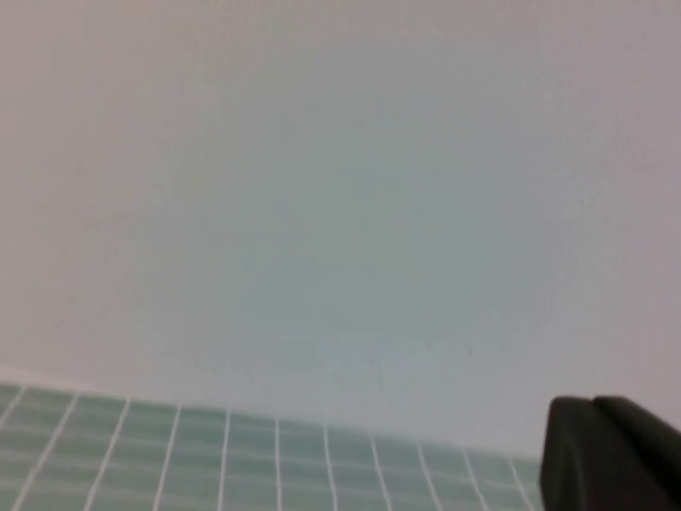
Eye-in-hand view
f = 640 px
1. The spot at pixel (x=631, y=124) to the spot at pixel (x=633, y=302), how far, in metres? Return JSON.
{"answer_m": 0.166}
2. For this image, determine the depth of the spot at pixel (x=39, y=362). Answer in metres. Return JSON.
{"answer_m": 0.591}
3. the depth at the spot at pixel (x=234, y=135), in metres? Return JSON.
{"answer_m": 0.517}
4. Depth to the spot at pixel (x=631, y=124), please. Answer in metres. Return JSON.
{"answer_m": 0.532}
5. In the actual world, the spot at pixel (x=39, y=362) is how far from the spot at pixel (x=234, y=135), in metres? Return JSON.
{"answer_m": 0.279}
